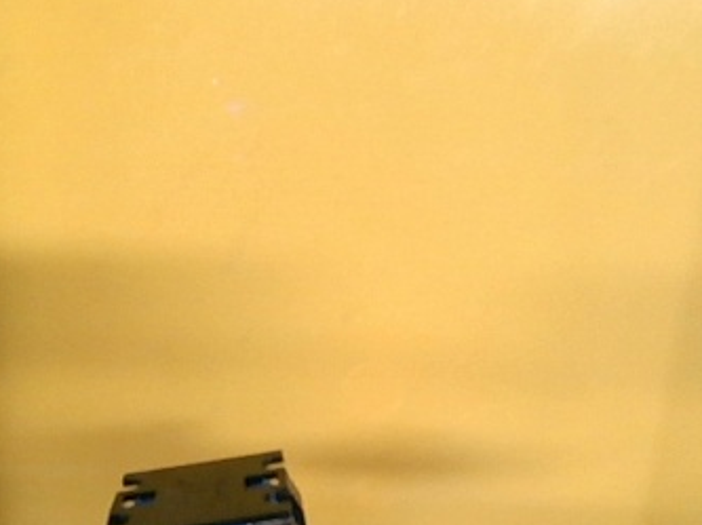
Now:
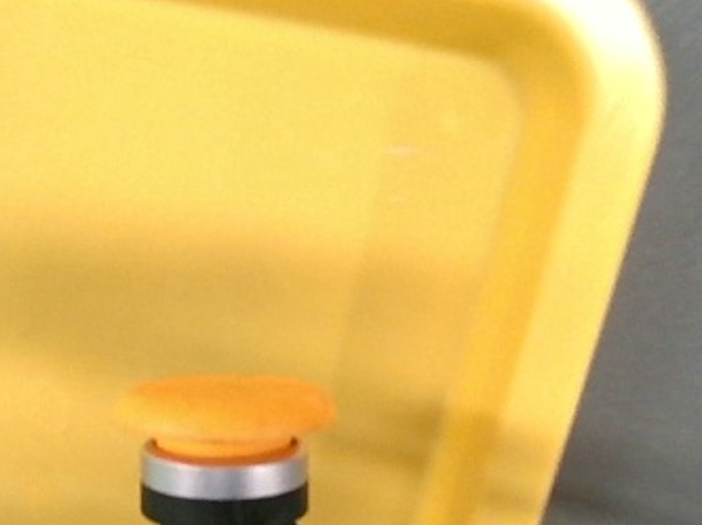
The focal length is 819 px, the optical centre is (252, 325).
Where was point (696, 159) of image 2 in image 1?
out of view
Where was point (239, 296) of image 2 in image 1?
[584, 236]
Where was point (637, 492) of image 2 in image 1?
out of view
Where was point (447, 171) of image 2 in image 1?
out of view
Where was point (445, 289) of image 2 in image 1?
out of view
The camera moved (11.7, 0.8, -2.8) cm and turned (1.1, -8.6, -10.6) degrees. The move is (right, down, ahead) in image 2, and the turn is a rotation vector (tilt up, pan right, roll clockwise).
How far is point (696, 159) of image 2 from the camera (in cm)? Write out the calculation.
Match in image 1: out of view, so can't triangulate
Depth ≈ 18.8 cm
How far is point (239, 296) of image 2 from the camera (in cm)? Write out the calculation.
Match in image 1: (584, 236)
Lens distortion: small
Corrected for the turn = (584, 236) rotated by (-1.1, 8.6, 10.6) degrees = (747, 325)
Disparity in x = 747 - 239 = 508 px
Pixels from centre = 747 - 252 = 495 px
Depth = (focal length × move right - pixels from centre × move ahead) / disparity = (819 × 11.7 - 495 × (-2.8)) / 508 = (9582.3 - (-1386)) / 508 = 10968.3 / 508 = 21.6 cm
